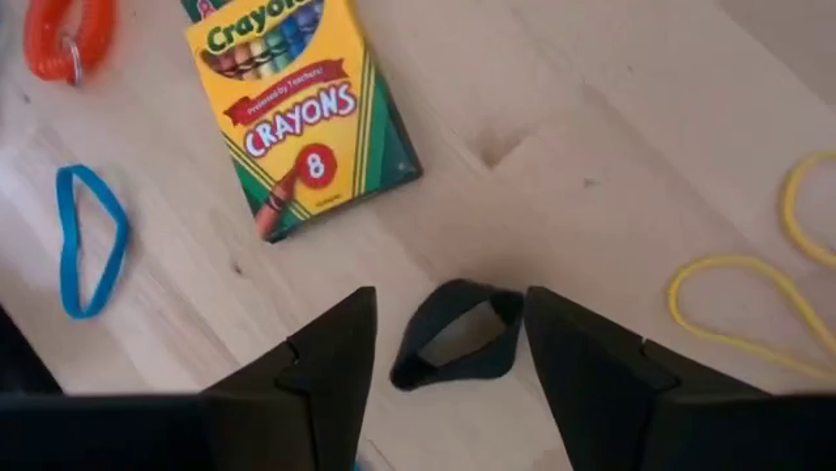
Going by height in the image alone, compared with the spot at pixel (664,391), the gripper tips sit higher.
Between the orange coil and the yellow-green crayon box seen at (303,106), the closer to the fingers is the yellow-green crayon box.
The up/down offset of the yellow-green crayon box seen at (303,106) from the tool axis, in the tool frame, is 4.3 cm up.
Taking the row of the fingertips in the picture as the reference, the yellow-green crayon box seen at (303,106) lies above it.
